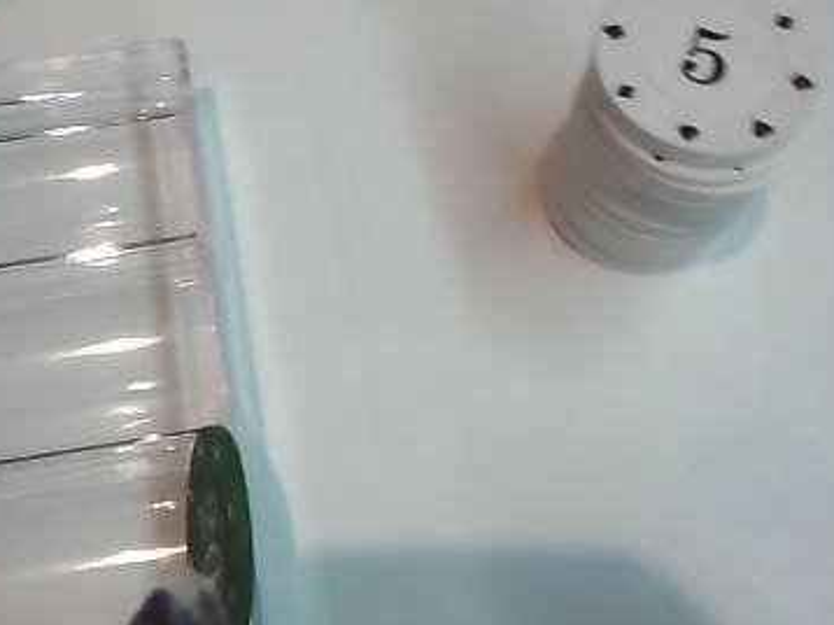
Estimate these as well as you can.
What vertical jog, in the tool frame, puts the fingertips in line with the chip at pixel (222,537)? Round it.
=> down: 0.06 meters
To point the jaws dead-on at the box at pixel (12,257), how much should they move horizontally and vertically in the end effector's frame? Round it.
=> left: 0.05 meters, down: 0.05 meters
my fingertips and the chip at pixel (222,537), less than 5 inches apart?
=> yep
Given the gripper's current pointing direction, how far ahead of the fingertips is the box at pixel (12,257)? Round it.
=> 0.13 meters
